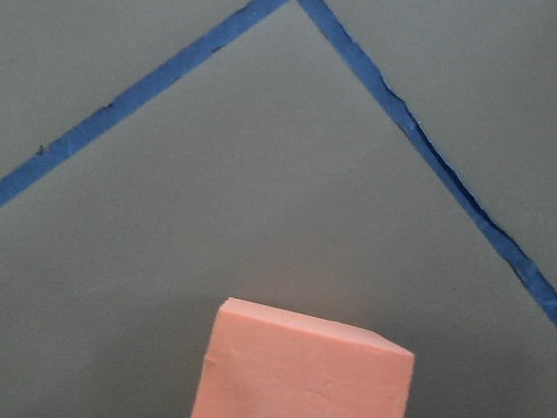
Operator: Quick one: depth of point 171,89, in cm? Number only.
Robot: 21.2
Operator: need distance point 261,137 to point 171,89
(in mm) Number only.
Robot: 44
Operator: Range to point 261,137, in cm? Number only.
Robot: 21.1
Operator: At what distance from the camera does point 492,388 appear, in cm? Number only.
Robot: 20.3
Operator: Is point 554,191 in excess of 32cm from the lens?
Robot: No.
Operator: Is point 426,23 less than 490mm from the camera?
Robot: Yes.
